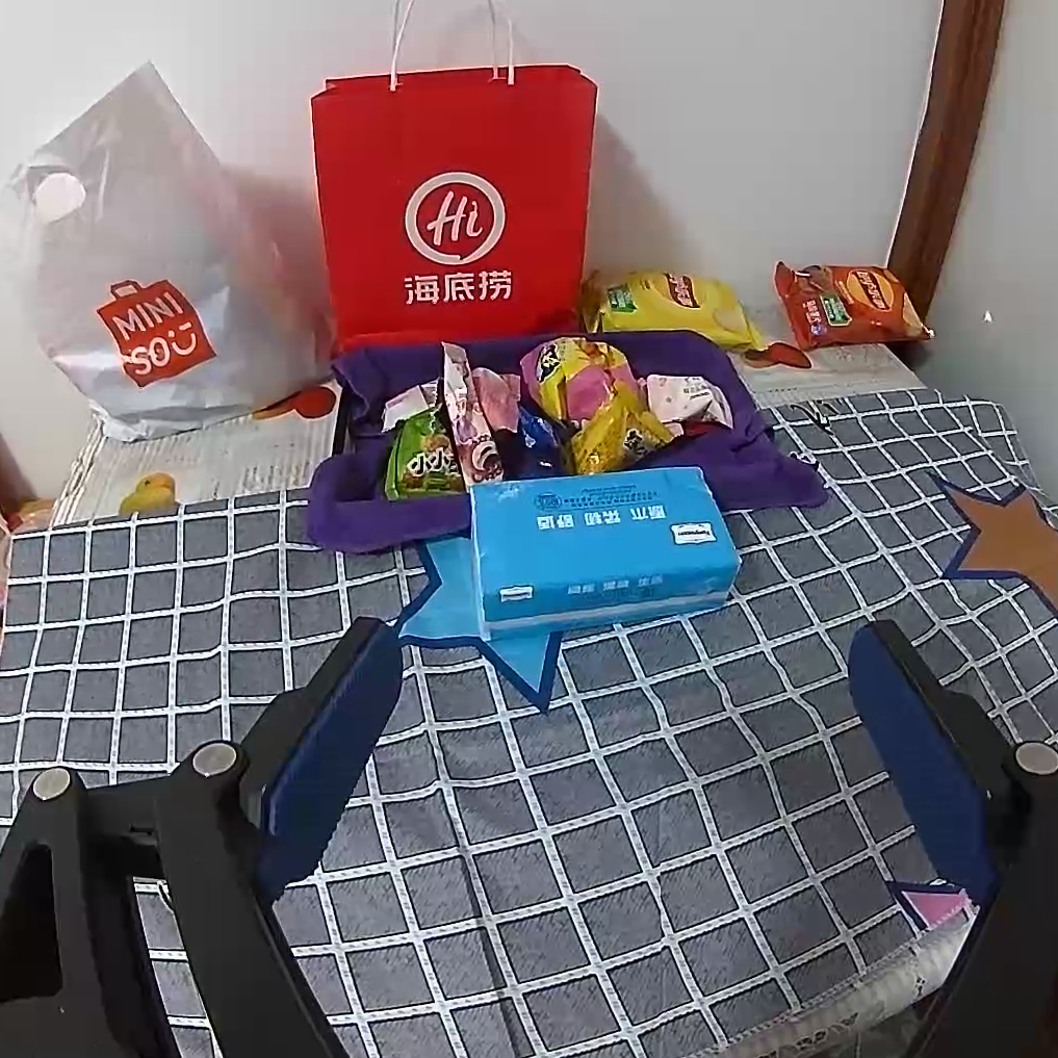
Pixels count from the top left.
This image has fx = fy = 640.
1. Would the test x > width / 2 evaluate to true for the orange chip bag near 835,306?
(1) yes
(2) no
(1) yes
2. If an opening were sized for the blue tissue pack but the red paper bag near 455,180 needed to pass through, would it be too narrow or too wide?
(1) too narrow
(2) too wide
(1) too narrow
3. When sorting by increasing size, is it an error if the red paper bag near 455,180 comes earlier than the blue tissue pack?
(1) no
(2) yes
(2) yes
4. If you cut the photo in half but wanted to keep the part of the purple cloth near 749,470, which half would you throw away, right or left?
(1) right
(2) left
(2) left
